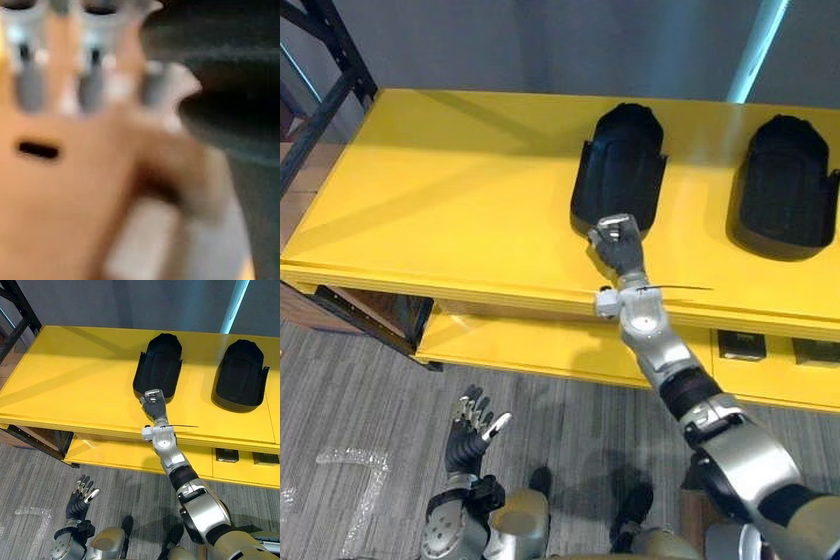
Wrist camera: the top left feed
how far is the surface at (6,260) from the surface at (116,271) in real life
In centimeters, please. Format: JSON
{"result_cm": 13.6}
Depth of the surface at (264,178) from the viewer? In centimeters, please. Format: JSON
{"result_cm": 7.1}
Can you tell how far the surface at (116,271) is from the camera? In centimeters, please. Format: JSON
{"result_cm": 45.9}
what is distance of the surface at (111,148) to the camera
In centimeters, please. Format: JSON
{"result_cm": 50.5}
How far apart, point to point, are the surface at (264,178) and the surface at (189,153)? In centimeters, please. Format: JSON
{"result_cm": 38.2}
